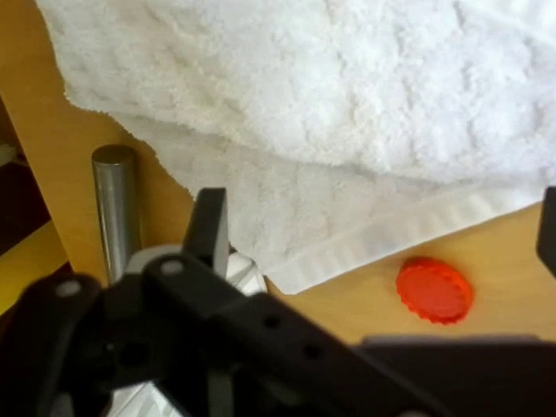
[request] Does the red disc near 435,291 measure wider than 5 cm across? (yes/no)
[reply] no
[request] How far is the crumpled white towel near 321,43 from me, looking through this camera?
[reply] around 175 mm
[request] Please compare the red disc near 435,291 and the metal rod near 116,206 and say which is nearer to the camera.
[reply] the red disc
